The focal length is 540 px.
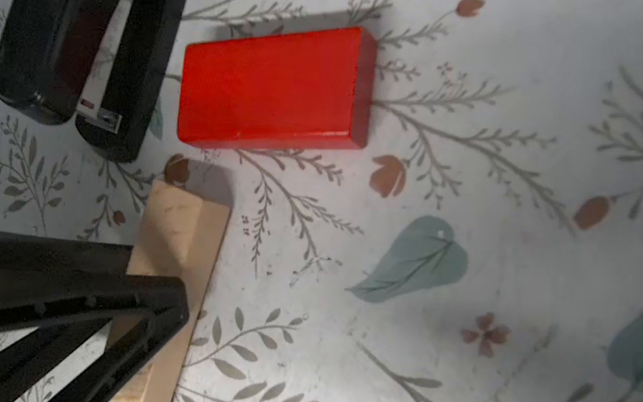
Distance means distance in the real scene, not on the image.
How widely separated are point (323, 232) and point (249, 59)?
0.053 meters

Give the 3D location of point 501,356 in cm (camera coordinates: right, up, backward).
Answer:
(4.7, -3.9, -14.3)

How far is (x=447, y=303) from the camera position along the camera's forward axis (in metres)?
0.151

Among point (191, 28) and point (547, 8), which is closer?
point (547, 8)

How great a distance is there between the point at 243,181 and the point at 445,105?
0.067 meters

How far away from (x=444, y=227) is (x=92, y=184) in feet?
0.448

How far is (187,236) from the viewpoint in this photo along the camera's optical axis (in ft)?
0.555

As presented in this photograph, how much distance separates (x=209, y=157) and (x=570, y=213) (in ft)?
0.372

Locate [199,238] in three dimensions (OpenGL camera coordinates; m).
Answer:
(-0.040, -0.012, -0.171)

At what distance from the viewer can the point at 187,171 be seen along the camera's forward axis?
0.191m

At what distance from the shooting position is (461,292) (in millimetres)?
150

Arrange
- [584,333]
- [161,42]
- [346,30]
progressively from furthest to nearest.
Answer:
[161,42] → [346,30] → [584,333]

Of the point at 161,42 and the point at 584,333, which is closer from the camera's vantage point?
the point at 584,333

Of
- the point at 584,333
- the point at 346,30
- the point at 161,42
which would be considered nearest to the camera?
the point at 584,333

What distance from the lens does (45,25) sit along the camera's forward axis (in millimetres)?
162

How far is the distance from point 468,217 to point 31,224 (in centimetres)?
17.7

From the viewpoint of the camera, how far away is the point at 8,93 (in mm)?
164

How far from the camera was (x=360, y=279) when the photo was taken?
0.527ft

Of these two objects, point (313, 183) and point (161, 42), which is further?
point (161, 42)

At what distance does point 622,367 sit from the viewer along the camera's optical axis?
0.436ft

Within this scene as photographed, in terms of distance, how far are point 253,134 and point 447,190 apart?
0.059m

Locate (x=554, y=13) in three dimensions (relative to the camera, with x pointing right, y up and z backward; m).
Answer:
(0.059, 0.043, -0.153)

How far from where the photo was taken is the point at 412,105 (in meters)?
0.163
